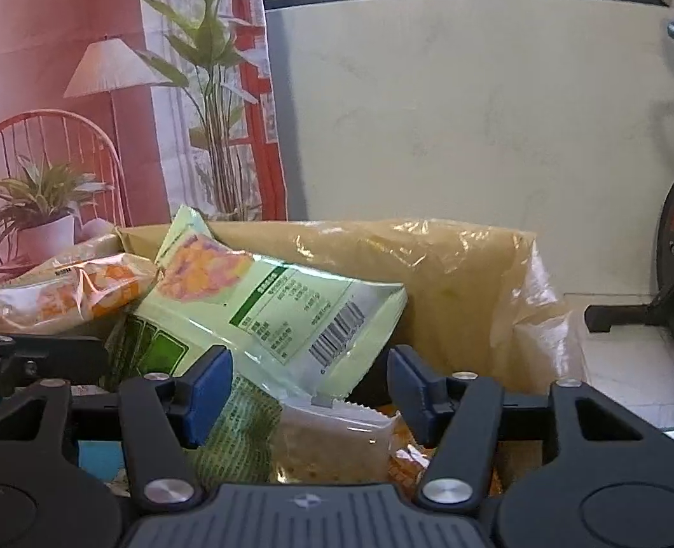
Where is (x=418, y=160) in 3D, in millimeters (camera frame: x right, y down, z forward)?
(261, -355, 1457)

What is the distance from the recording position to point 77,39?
2.737 ft

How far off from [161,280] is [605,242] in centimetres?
153.1

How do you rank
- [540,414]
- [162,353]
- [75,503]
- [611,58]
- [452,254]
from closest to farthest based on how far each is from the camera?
[75,503] → [540,414] → [162,353] → [452,254] → [611,58]

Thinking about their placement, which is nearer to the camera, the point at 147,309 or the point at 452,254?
the point at 147,309

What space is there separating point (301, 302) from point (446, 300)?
0.087 metres

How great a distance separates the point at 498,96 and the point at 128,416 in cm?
144.9

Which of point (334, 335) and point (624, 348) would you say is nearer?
point (334, 335)

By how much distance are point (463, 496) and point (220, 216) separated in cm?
126.2

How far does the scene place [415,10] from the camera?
4.125ft

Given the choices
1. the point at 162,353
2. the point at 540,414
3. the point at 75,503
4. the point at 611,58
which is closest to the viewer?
the point at 75,503

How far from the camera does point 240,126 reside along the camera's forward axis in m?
1.230

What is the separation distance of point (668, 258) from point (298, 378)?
137.4 cm

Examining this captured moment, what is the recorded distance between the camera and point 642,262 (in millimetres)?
1388

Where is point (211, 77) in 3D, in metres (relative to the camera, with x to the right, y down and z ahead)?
(-0.322, -0.508, 1.122)

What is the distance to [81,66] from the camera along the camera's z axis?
86.0cm

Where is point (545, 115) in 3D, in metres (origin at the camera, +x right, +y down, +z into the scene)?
(0.644, -0.469, 1.288)

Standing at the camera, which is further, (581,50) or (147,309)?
(581,50)

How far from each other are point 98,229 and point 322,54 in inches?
34.37

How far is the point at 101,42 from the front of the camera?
0.878 metres

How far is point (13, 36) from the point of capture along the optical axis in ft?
2.358

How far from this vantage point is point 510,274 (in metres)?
0.235

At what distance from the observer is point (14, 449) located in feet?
0.189
